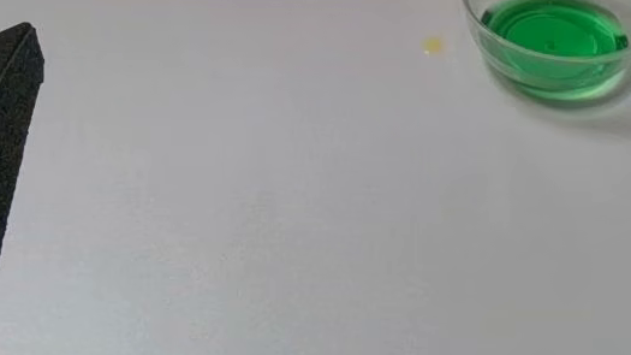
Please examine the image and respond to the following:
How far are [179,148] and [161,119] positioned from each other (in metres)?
0.021

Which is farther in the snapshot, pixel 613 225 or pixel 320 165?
pixel 320 165

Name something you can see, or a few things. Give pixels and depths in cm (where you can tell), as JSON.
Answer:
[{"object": "white table", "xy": [262, 223], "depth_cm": 33.2}, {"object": "beaker", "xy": [563, 12]}]

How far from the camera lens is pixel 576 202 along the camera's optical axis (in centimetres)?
32.9

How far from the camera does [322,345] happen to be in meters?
0.301

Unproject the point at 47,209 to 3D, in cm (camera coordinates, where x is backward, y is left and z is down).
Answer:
(-34.2, 11.9, 1.4)

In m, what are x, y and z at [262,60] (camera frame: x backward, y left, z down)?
(-0.386, 0.027, -0.059)

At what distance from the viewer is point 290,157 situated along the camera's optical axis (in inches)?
13.79

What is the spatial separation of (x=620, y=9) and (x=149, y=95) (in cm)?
23.2

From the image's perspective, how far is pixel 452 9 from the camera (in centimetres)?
39.9

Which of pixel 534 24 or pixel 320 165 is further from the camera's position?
pixel 534 24

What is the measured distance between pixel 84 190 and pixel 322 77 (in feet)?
0.406

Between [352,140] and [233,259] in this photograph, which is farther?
[352,140]

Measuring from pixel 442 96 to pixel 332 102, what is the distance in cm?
5.2

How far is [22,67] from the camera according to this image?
11.2 centimetres

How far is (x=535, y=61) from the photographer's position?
1.112 ft

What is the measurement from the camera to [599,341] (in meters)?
0.296

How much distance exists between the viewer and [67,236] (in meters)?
0.334
